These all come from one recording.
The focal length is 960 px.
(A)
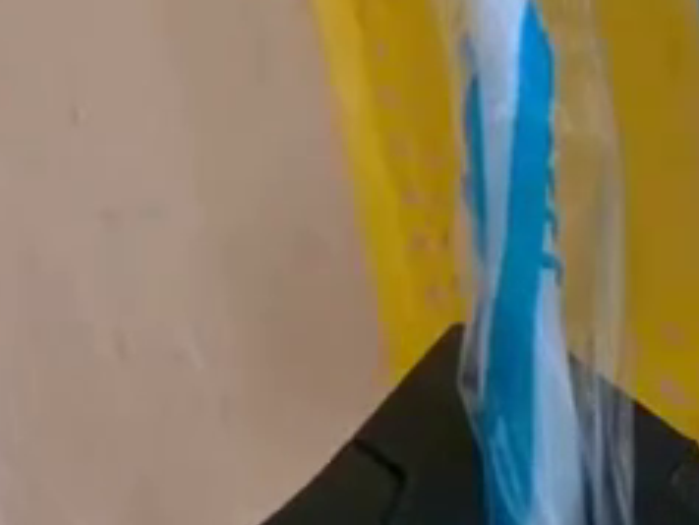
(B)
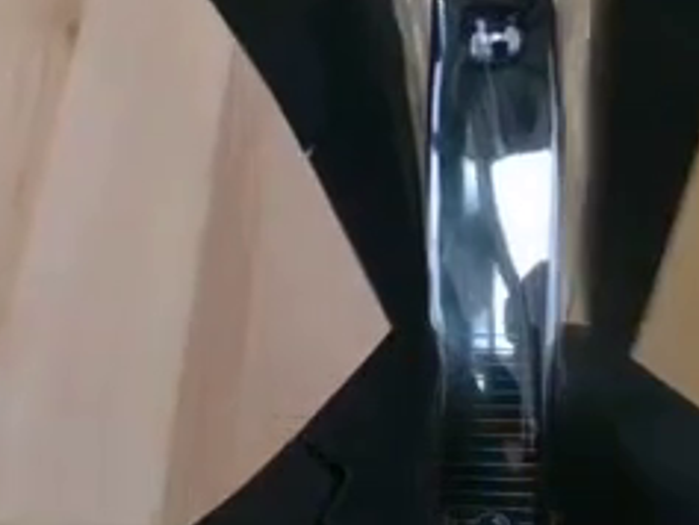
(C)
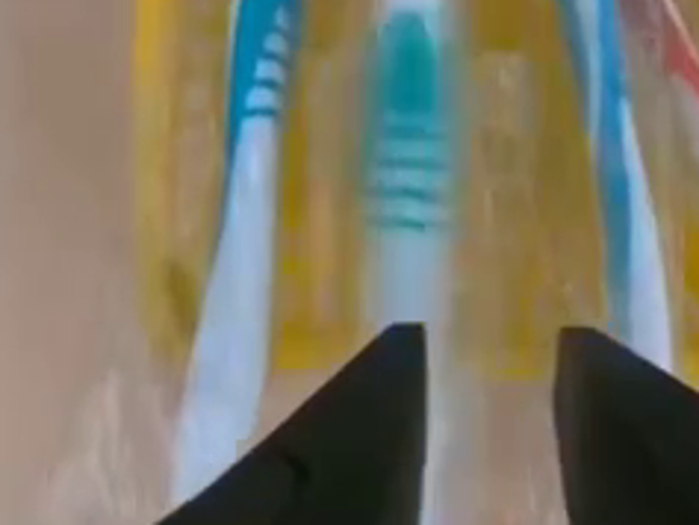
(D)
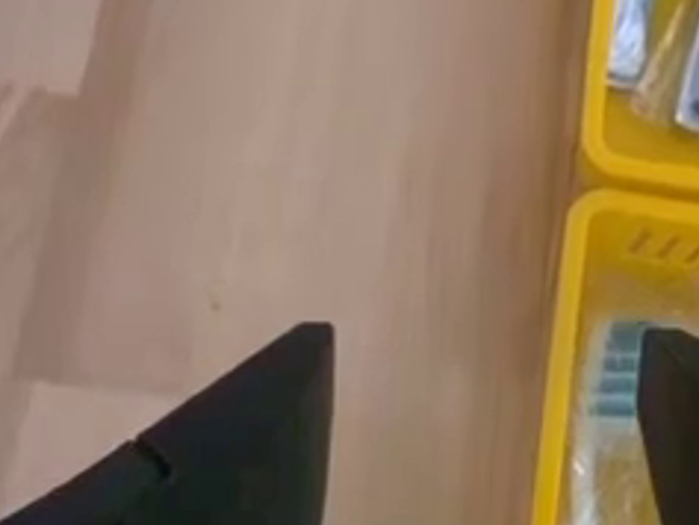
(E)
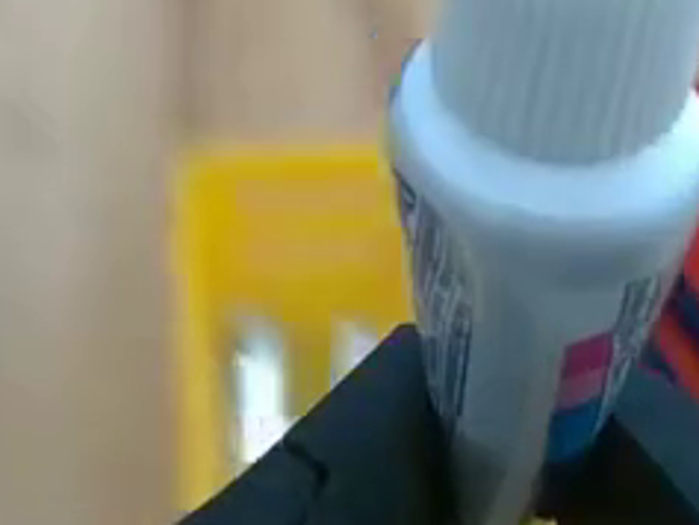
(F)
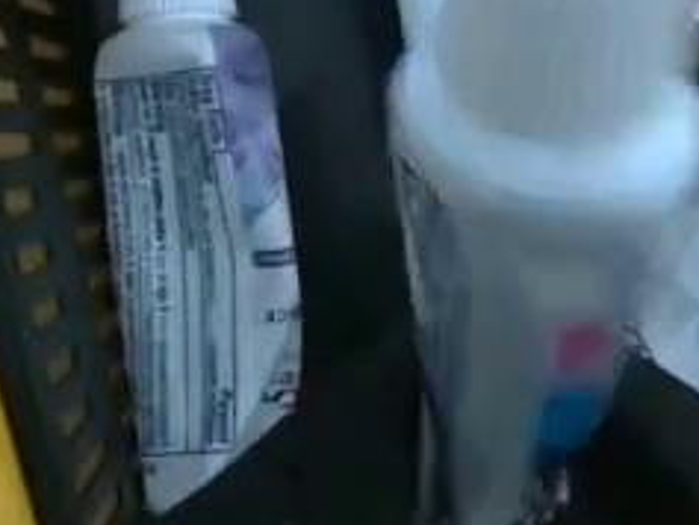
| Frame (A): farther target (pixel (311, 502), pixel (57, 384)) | Pixel (57, 384). |
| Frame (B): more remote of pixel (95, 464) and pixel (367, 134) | Pixel (95, 464). |
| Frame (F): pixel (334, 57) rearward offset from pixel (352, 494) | 9.3 cm. |
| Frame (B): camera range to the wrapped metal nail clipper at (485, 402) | 9.9 cm. |
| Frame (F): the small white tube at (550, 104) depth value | 5.8 cm. |
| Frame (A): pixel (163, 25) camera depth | 18.0 cm. |
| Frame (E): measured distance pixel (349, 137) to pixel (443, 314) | 29.2 cm. |
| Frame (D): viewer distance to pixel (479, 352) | 26.3 cm. |
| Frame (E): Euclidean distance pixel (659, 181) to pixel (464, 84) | 1.4 cm. |
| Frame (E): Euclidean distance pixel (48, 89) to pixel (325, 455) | 31.4 cm. |
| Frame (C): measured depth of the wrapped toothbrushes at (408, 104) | 13.9 cm. |
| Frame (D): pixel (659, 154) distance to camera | 26.8 cm. |
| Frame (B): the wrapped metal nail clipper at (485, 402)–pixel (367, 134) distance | 3.1 cm. |
